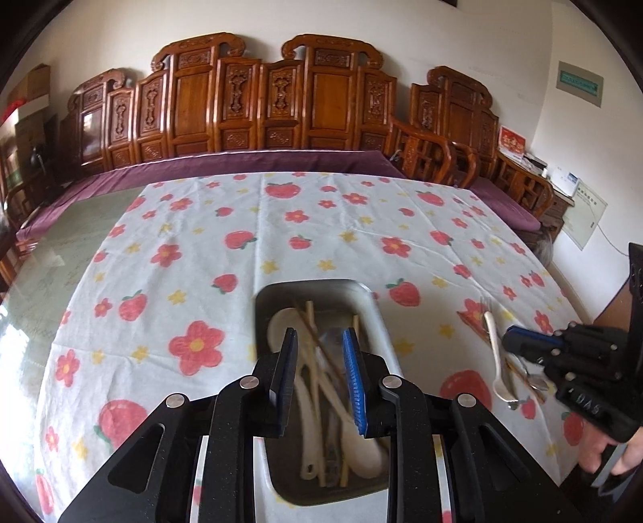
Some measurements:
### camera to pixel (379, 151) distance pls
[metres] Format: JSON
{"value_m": 1.180}

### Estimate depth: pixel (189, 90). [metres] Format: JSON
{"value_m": 0.845}

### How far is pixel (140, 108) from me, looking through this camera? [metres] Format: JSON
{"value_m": 0.818}

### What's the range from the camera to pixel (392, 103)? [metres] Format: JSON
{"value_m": 1.044}

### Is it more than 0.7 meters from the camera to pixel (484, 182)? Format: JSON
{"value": true}

